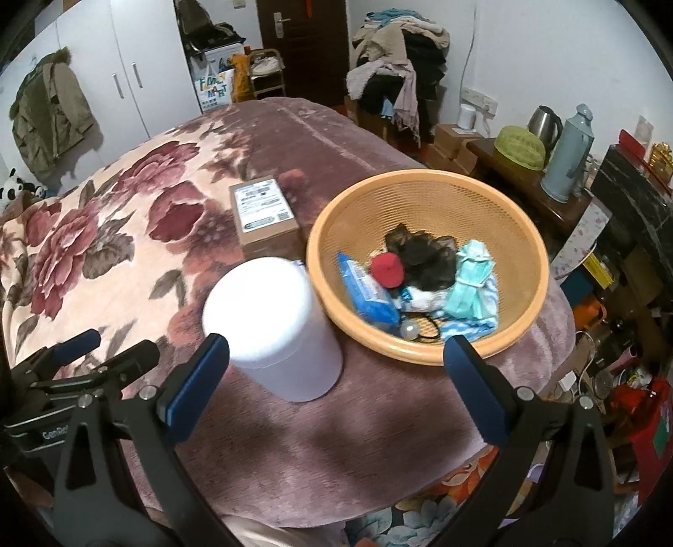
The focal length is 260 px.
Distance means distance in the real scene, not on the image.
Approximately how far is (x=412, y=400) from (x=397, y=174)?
294 mm

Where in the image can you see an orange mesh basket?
(522, 235)

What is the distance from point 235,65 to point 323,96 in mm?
1046

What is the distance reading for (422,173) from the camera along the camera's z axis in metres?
0.340

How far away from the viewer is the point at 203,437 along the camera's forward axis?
0.768ft

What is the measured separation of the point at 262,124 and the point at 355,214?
0.579 metres

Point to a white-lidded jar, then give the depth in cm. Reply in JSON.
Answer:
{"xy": [269, 319], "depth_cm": 18.1}

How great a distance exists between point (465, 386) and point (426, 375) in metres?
0.198

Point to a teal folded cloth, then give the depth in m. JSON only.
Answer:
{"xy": [470, 286], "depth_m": 0.246}

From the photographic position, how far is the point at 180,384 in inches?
2.75

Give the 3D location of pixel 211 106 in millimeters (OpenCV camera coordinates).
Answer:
(-797, -1060, 1327)

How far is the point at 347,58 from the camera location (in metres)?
1.891

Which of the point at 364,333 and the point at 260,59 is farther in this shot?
the point at 260,59

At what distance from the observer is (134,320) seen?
0.347 metres

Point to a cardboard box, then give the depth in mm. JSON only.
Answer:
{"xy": [263, 214], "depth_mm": 369}

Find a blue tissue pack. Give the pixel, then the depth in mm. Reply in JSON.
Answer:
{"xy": [366, 290], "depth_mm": 259}

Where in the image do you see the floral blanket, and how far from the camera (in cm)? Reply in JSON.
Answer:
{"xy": [125, 235], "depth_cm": 48.9}

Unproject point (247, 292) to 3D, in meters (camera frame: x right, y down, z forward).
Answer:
(-0.068, 0.020, 0.199)

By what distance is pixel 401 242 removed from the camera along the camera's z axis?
30.4 centimetres

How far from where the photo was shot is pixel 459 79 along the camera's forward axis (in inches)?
44.65

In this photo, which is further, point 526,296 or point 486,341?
point 526,296

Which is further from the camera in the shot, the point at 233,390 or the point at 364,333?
the point at 233,390

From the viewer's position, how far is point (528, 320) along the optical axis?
177 millimetres
